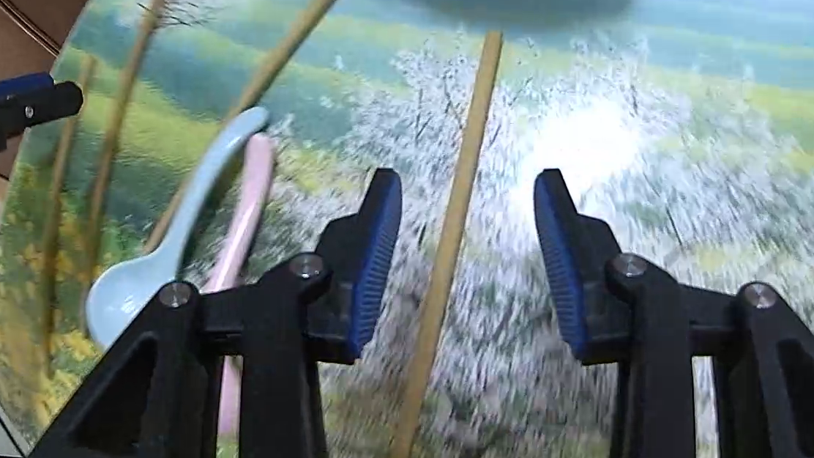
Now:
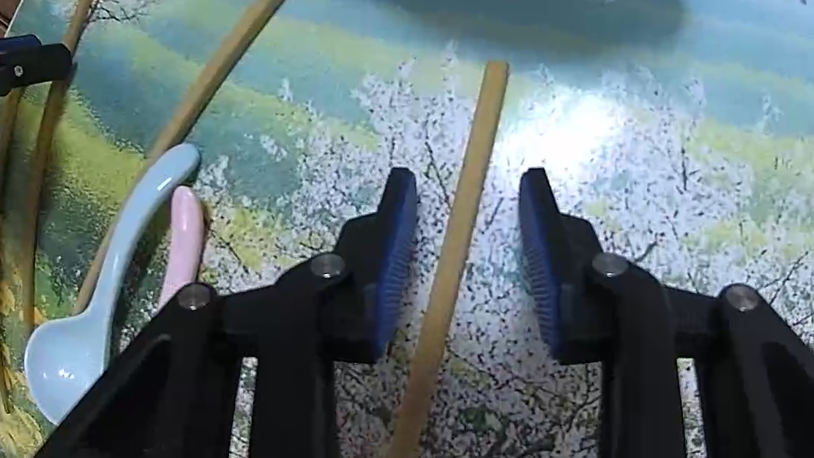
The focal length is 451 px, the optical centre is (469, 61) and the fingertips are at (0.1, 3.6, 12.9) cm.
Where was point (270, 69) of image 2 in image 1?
[326, 50]
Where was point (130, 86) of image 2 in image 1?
[203, 72]
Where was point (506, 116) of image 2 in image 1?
[502, 70]
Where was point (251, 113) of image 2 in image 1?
[311, 82]
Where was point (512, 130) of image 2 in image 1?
[507, 78]
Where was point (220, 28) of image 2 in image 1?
[282, 25]
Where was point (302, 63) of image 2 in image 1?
[351, 44]
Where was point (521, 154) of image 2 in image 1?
[513, 92]
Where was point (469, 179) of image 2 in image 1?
[476, 114]
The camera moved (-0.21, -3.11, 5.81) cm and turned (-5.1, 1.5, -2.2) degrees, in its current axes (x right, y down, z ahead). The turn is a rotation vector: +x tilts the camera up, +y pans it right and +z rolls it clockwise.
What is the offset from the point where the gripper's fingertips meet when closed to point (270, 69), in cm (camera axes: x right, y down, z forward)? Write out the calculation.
Same point in image 1: (326, 50)
Lens distortion: small
With the camera's turn undone = (326, 50) rotated by (5.1, -1.5, 2.2) degrees = (313, 4)
Disparity in y = 4 - 69 = -65 px
Pixels from centre = 4 - 61 = -57 px
Depth = (focal length * move down - pixels from centre * move ahead) / disparity = (451 * (-3.11) - (-57) * 5.81) / (-65) = (-1402.61 - (-331.17)) / (-65) = -1071.44 / (-65) = 16.5 cm
Right of the camera ≈ -7.8 cm
Down from the camera ≈ 0.3 cm
Offset = (right, down, depth) - fingertips = (-7.8, 0.3, 16.5) - (0.1, 3.6, 12.9) = (-7.9, -3.3, 3.6) cm
Is that point where the fingertips would close? no
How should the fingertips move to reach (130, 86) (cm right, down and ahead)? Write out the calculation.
Same point in image 1: (203, 72)
Lens distortion: too large to triangulate
Estimated depth ≈ 16.4 cm
Right of the camera ≈ -15.6 cm
Down from the camera ≈ 1.2 cm
Offset = (right, down, depth) - fingertips = (-15.6, 1.2, 16.4) - (0.1, 3.6, 12.9) = (-15.7, -2.4, 3.5) cm
Is that point where the fingertips would close? no
